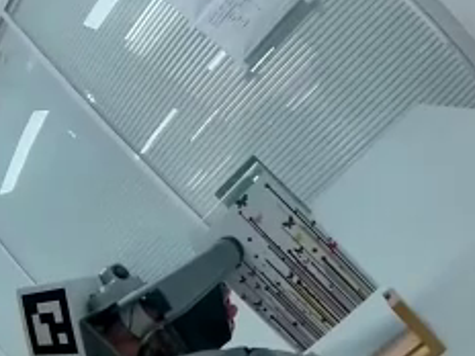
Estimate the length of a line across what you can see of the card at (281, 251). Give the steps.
Physical size ≈ 8.9 cm
Opposite edges: (235, 292), (315, 222)
Size in the image = √((315 - 235)² + (292 - 222)²) = 106 px
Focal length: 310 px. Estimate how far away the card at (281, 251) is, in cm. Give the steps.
Distance from the camera = focal length · physical size / size in the image = 310 · 8.9 / 106 = 26.0 cm
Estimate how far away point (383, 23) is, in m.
0.885
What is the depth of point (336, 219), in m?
0.718
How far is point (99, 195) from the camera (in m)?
1.277
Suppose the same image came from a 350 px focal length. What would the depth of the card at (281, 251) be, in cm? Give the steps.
Distance from the camera = focal length · physical size / size in the image = 350 · 8.9 / 106 = 29.4 cm
